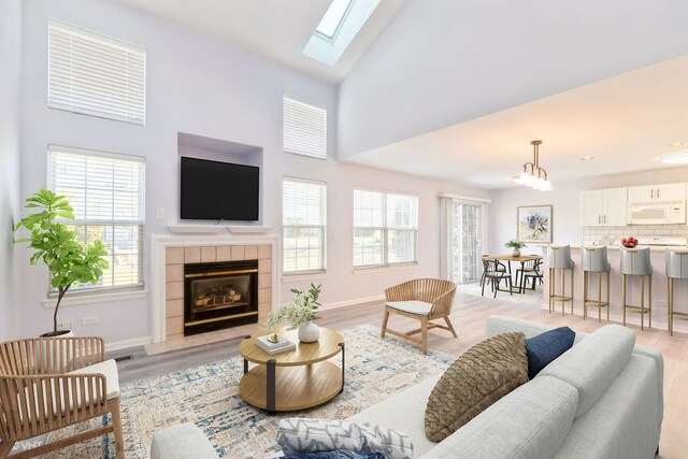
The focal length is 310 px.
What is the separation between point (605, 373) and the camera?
1306 mm

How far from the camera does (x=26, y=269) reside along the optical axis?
3096 mm

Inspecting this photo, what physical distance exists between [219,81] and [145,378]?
3700 millimetres

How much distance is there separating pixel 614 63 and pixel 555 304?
421 centimetres

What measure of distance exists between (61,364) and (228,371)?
125cm

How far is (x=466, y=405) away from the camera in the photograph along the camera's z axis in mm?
1220

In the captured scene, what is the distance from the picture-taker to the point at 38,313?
3.15 metres

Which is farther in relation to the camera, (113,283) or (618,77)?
(113,283)

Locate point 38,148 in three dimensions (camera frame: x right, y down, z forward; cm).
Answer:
(-309, -81, 315)

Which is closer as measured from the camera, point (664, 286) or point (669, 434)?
point (669, 434)

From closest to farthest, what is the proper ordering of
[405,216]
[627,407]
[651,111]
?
1. [627,407]
2. [651,111]
3. [405,216]

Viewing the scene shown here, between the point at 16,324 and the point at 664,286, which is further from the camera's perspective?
the point at 664,286

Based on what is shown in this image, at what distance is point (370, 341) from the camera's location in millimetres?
3756

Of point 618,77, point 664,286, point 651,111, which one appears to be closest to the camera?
point 618,77

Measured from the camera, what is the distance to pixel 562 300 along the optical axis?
5.16 m

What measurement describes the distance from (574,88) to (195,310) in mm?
4819

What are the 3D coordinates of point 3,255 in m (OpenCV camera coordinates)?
(-2.65, 0.20, 2.43)

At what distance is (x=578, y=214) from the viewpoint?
712 cm

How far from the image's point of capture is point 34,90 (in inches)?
123

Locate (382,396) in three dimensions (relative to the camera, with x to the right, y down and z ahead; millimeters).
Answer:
(305, 1333, 2498)

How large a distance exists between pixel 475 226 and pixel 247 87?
6.95 meters

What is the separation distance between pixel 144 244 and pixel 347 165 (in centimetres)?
345

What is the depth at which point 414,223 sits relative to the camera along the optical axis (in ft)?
22.7
